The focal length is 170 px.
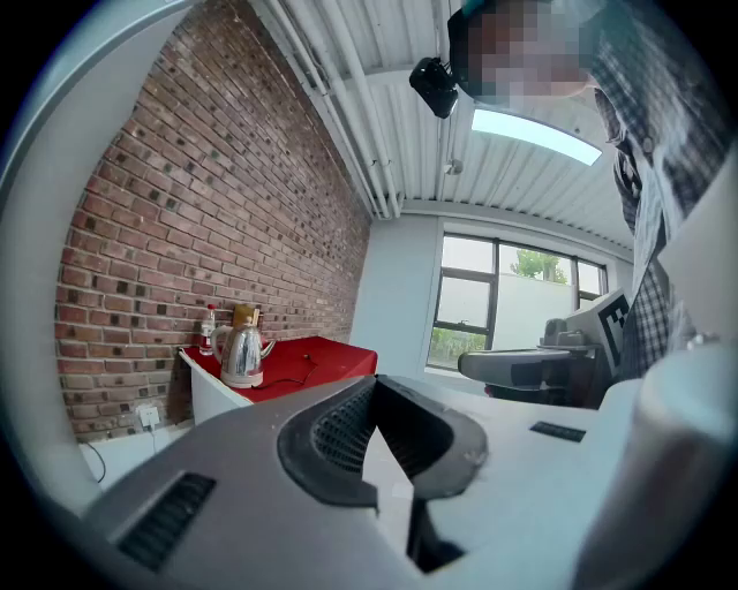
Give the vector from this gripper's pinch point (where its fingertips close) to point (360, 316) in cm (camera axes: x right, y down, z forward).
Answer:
(-17.3, 30.4, 240.2)

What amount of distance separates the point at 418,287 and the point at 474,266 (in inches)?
40.65

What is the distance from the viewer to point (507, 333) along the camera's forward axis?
2.226 metres

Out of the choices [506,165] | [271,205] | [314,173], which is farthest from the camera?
[506,165]

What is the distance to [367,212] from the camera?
2.417 metres

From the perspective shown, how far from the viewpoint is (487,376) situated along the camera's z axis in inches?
5.47

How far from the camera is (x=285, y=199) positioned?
995mm

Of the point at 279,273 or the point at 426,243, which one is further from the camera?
the point at 426,243

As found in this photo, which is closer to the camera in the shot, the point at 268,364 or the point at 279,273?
the point at 268,364

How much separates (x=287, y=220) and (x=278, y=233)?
11.8cm

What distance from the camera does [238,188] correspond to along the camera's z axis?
67.0cm

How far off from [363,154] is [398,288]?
1.693 meters

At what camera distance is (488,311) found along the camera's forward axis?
2.340 m

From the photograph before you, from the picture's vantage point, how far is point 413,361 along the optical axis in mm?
2254

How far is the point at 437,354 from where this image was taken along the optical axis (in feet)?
7.949

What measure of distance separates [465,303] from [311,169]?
2534mm

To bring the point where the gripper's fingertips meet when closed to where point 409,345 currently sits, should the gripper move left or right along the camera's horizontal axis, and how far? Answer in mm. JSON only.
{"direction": "right", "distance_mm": 514}

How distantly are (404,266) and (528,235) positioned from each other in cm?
207.0

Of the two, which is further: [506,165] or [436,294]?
[436,294]

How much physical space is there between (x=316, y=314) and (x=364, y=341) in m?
1.080

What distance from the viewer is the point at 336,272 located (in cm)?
184.2

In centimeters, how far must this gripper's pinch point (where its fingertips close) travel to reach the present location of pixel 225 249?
96.0

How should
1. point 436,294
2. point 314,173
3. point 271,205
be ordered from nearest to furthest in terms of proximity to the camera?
point 271,205, point 314,173, point 436,294

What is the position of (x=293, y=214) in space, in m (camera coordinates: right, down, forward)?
(-0.543, -0.535, 1.095)

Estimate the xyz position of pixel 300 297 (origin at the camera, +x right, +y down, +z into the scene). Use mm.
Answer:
(-567, 48, 1329)

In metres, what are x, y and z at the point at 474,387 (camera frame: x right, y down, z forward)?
(1.478, 1.386, 2.116)

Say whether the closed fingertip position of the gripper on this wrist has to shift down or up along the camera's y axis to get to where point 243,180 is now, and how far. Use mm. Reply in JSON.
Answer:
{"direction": "up", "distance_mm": 625}
